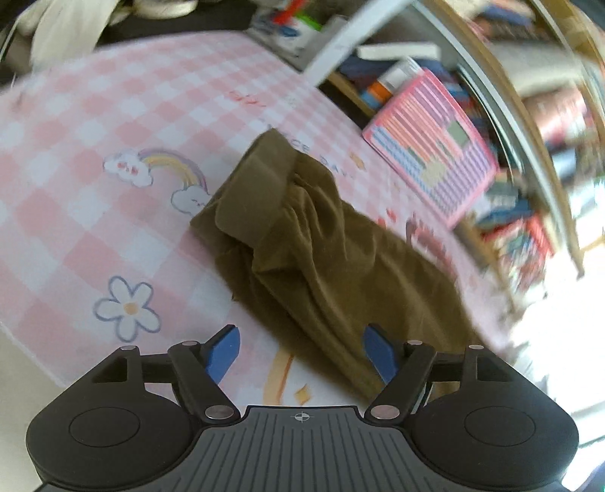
<question>How far from the camera would you say the garment at <321, 249> is?</question>
<answer>Approximately 18.4 centimetres</answer>
<question>point <229, 290> further from lens than point <257, 29>
Answer yes or no.</question>
<answer>No</answer>
<question>What's the z-distance of point <214, 39> from the camera?</question>
<answer>Approximately 34.8 centimetres</answer>
<question>Camera distance of point <368, 241>?</question>
<answer>Approximately 24.7 centimetres</answer>
<question>Work out how far point <214, 39> is from the garment at <321, 249>.</question>
<answer>Approximately 42.9 centimetres</answer>
<question>Which is the closer of the two, point <258, 418> or point <64, 287>?</question>
<answer>Point <258, 418></answer>
